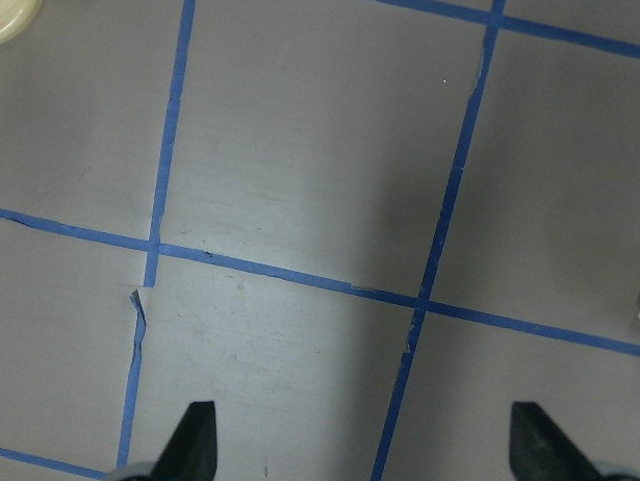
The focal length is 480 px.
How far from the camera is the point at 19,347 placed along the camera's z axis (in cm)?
44.8

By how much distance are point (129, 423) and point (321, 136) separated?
32.0 cm

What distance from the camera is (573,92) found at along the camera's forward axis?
0.384 metres

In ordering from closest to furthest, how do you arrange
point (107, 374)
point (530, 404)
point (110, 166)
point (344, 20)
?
point (530, 404), point (344, 20), point (110, 166), point (107, 374)

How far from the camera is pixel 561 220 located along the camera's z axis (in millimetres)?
403

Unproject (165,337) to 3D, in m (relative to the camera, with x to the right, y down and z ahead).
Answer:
(-0.140, 0.088, 0.439)

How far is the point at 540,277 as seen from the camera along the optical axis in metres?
0.412

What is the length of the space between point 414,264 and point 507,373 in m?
0.130

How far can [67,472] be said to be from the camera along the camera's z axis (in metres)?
0.469

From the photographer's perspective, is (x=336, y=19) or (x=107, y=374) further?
(x=107, y=374)

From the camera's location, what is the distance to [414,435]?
445mm

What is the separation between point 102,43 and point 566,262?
428mm

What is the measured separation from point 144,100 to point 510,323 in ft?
1.198

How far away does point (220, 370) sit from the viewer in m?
0.442

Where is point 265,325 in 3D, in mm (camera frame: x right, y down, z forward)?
(-48, 76, 432)

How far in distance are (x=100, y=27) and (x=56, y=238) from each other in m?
0.184

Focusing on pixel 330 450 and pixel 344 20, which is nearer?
pixel 344 20

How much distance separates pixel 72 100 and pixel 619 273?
0.485m

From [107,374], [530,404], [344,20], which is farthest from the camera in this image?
[107,374]

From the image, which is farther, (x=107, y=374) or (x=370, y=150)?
(x=107, y=374)

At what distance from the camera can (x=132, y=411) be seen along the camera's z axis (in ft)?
1.489

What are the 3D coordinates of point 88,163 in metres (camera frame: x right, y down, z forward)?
(-0.198, -0.066, 0.414)

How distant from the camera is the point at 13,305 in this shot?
0.441 metres
